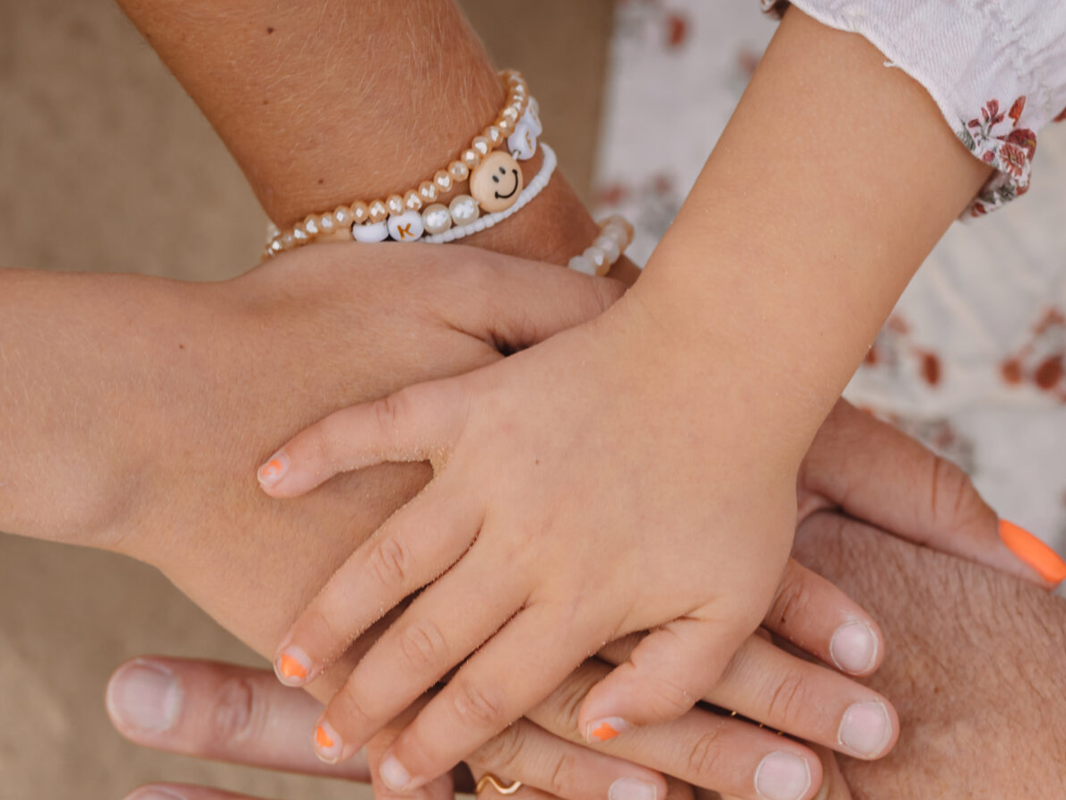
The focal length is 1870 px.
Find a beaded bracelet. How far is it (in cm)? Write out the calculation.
Position in the image: (444, 185)
Opposite edges: (267, 256), (542, 143)
Apparent span = √((542 - 267)² + (256 - 143)²) = 297 px
True span ≈ 5.4 cm
Distance = focal length · true span / apparent span = 1870 · 5.4 / 297 = 34.0 cm
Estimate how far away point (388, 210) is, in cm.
33.6
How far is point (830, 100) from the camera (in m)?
0.300
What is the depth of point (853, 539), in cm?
36.2
